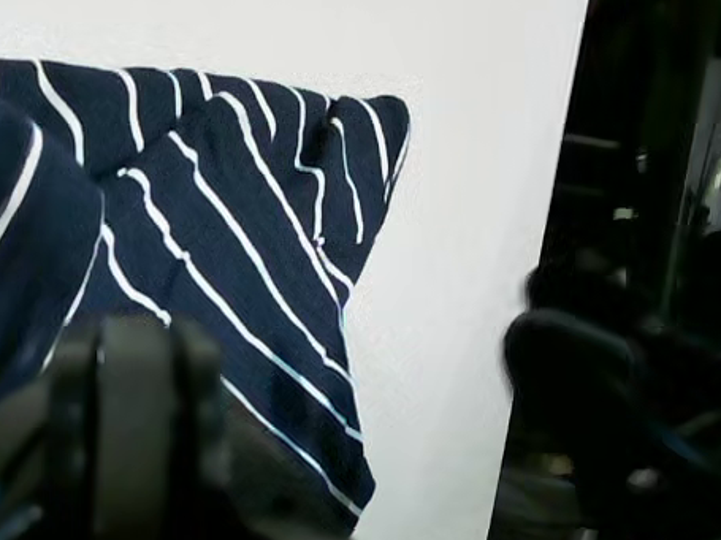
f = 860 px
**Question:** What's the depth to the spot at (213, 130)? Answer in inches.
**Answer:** around 11.3 in

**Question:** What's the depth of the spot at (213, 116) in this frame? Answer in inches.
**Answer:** around 11.3 in

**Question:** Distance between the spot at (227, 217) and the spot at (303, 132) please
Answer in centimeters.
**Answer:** around 5.8 cm

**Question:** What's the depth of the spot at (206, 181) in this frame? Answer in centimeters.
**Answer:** around 28.8 cm

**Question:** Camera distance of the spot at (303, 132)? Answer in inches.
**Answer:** around 13.4 in

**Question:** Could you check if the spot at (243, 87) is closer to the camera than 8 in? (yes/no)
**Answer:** no

